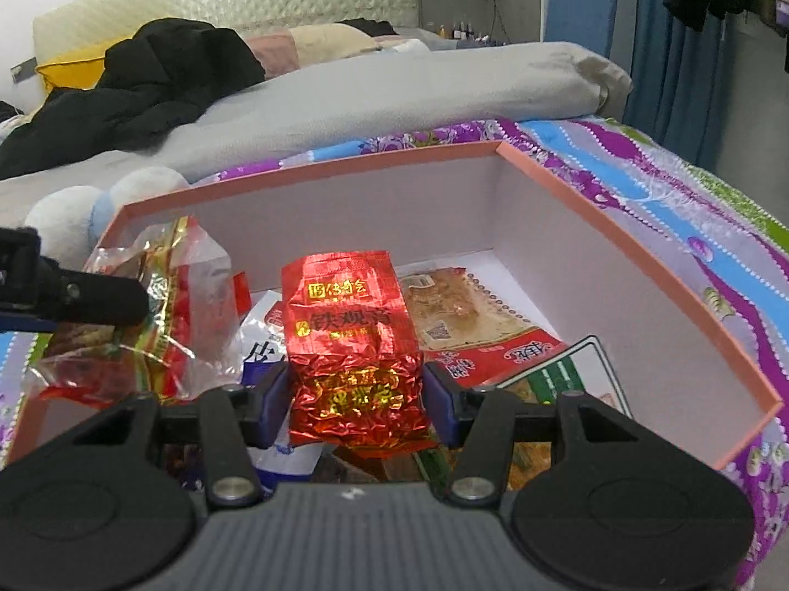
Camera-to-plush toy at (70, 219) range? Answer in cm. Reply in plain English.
Its depth is about 35.6 centimetres.
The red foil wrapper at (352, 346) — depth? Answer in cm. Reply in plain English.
Roughly 14.5 centimetres.
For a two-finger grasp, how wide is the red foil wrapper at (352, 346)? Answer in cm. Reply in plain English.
I'd say 4.6 centimetres.
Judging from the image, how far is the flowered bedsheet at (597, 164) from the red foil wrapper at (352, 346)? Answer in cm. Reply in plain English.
Looks like 57.2 centimetres.
